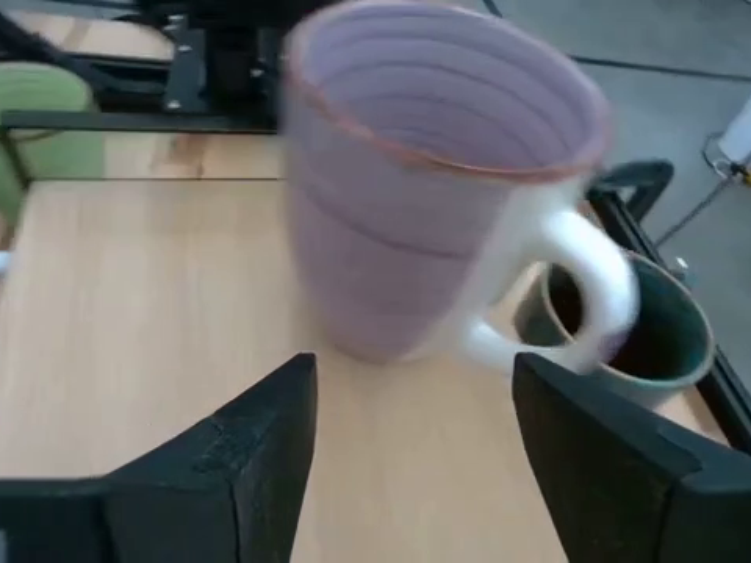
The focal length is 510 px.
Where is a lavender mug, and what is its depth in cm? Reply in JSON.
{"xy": [448, 118], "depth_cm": 17.7}
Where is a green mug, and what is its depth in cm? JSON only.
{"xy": [3, 86], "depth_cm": 33.2}
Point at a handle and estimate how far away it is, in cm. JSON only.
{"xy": [570, 243], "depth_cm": 12.6}
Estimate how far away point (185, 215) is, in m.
0.223
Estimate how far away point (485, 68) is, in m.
0.165
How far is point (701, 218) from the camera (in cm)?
203.5
